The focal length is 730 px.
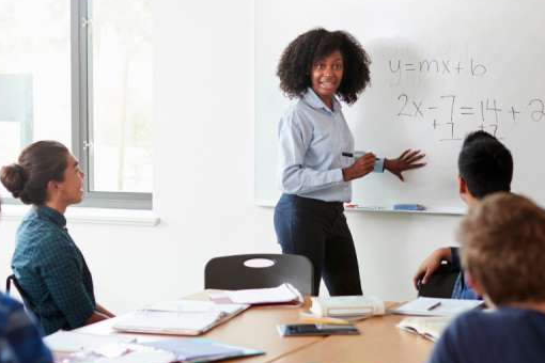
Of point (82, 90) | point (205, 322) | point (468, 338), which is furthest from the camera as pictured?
point (82, 90)

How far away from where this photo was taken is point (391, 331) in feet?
7.04

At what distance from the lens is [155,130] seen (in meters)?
3.99

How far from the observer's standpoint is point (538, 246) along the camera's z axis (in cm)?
113

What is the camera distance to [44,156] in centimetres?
249

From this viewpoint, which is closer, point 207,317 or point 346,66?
point 207,317

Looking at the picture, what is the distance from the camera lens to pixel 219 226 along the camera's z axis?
389cm

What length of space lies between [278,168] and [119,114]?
52.5 inches

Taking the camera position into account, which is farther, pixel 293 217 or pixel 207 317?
pixel 293 217

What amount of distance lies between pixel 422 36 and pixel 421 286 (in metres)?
1.30

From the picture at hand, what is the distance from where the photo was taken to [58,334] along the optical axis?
6.67ft

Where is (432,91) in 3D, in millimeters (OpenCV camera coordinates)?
(762, -429, 3515)

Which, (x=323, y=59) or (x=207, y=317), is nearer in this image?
(x=207, y=317)

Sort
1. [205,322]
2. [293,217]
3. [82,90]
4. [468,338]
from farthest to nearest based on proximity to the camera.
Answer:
[82,90], [293,217], [205,322], [468,338]

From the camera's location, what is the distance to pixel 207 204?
391 cm

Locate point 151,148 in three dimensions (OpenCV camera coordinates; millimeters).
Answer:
(-694, -185, 4221)

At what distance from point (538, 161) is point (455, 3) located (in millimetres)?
832

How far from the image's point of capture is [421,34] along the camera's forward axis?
3525 millimetres

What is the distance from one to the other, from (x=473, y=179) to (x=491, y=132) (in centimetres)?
108

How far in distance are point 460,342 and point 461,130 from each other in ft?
8.31

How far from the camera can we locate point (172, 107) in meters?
3.94

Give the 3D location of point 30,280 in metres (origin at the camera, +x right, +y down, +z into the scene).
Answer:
(-0.77, 0.32, 2.34)

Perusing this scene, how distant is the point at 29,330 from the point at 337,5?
9.43 ft
